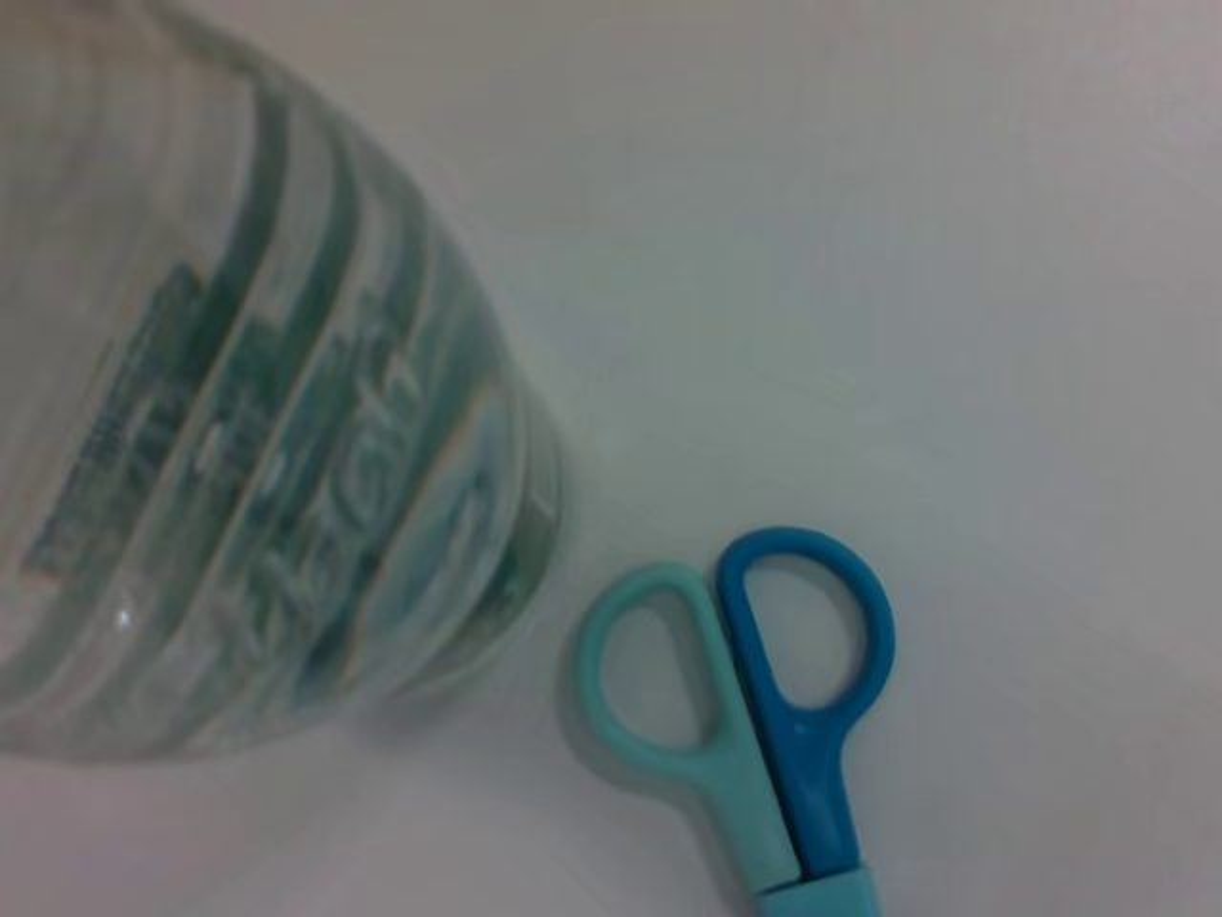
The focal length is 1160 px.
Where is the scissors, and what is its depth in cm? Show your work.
Pixel: (770, 778)
Endpoints: (735, 543), (735, 858)
Apparent size = 858 - 543 = 315 px
Actual size ≈ 5.1 cm
Depth = focal length × actual size / apparent size = 1160 × 5.1 / 315 = 18.8 cm
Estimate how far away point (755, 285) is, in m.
0.208
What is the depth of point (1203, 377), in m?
0.202
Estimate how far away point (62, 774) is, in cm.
20.2
